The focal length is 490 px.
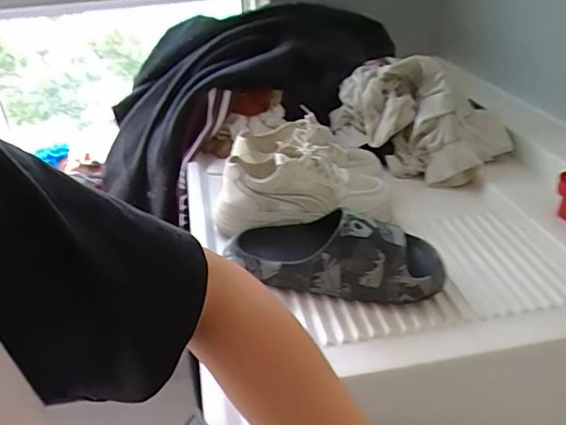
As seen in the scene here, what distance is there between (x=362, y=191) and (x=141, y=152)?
1.597ft

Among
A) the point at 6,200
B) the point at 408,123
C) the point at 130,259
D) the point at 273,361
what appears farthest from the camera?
the point at 408,123

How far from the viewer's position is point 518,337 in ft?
1.68

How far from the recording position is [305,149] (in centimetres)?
66.5

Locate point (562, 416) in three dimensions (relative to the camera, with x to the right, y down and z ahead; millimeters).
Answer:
(309, 226, 538)

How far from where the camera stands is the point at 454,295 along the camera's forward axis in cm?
55.0

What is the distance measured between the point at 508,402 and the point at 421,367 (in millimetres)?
129

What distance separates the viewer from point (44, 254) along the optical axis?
0.689 ft

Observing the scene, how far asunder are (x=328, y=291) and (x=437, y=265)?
12.7 centimetres

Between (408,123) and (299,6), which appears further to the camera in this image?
(299,6)

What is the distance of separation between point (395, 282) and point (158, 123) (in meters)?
0.56

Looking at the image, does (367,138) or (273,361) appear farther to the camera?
(367,138)

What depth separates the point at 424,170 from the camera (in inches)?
31.99

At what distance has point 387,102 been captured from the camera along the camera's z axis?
792 millimetres

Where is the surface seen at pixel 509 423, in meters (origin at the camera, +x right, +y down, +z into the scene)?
(0.252, 0.235, 0.541)

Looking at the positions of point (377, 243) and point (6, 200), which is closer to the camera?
point (6, 200)

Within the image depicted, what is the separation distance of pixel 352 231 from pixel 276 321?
0.27 m

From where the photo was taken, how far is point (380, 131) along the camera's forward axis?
80.1 cm

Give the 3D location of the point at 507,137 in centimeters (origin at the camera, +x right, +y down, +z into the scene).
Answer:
(37.3, -12.4, 80.6)

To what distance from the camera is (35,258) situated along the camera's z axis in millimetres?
209

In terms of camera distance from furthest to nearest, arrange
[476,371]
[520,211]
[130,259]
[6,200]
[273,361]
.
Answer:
1. [520,211]
2. [476,371]
3. [273,361]
4. [130,259]
5. [6,200]

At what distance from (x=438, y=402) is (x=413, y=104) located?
0.49m

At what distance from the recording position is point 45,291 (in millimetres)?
221
